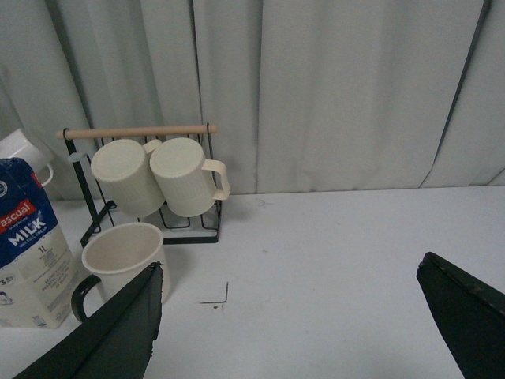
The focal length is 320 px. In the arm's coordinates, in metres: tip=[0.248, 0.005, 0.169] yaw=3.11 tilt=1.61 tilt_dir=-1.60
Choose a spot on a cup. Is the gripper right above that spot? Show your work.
Cup: at (122, 257)
Spot straight below the gripper: below the picture
Offset right in the picture: about -0.194 m
Offset up in the picture: about 0.262 m
Picture right, in the arm's axes = (cos(yaw), sin(yaw)) = (cos(3.11), sin(3.11)) = (-1.000, 0.032)
Picture up, in the arm's axes = (-sin(yaw), cos(yaw)) = (-0.032, -1.000)
Move = offset right * picture right + offset up * picture up = -0.194 * (-1.000, 0.032) + 0.262 * (-0.032, -1.000) = (0.186, -0.268) m
New position = tip + move = (0.248, 0.005) + (0.186, -0.268) = (0.434, -0.263) m
Length of the move = sqrt(0.186^2 + (-0.268)^2) = 0.326 m
Lined up (within 0.02 m)? 0.326 >= 0.02, so no
